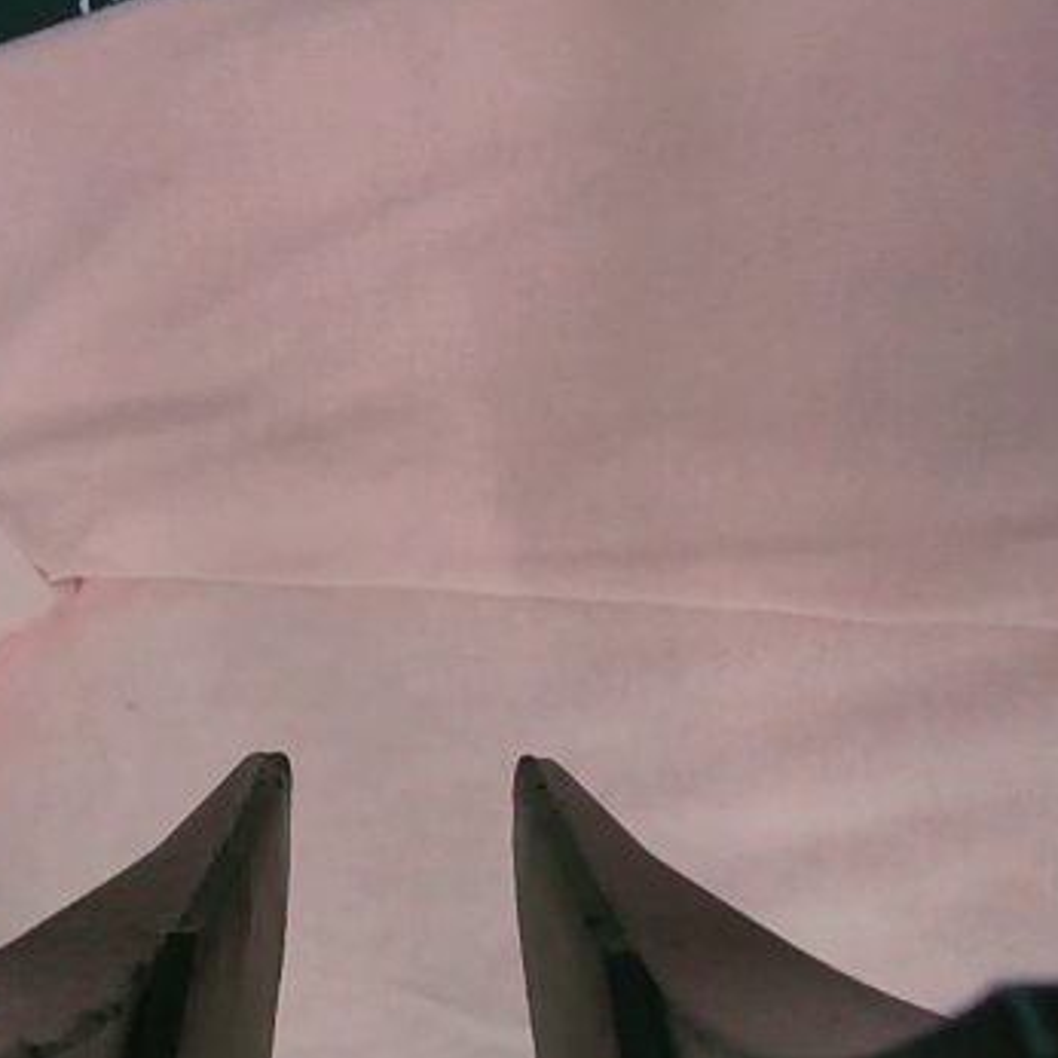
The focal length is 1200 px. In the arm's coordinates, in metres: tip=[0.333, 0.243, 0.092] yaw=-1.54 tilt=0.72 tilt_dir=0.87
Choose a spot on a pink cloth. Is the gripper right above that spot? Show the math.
Pink cloth: at (756, 356)
Where the gripper would land: (649, 589)
Offset right in the image ≈ 0.015 m
Offset up in the image ≈ 0.043 m
Image right, in the arm's axes = (cos(yaw), sin(yaw)) = (cos(-1.54), sin(-1.54)) = (0.031, -1.000)
Image up, in the arm's axes = (-sin(yaw), cos(yaw)) = (1.000, 0.031)
Move = offset right · image right + offset up · image up = 0.015 · (0.031, -1.000) + 0.043 · (1.000, 0.031) = (0.043, -0.014) m
Goal = tip + move = (0.333, 0.243) + (0.043, -0.014) = (0.376, 0.229) m
Length of the move = √(0.043² + (-0.014)²) = 0.045 m
Lined up (within 0.02 m)? 0.045 ≥ 0.02, so no
